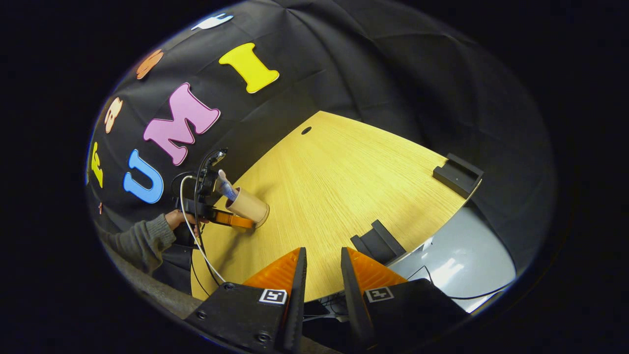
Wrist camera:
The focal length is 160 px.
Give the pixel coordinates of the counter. (x=344, y=181)
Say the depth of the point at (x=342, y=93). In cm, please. 62.8
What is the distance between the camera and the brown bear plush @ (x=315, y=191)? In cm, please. not in this picture
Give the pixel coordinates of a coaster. not in frame
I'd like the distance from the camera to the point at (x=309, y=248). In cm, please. 26.2
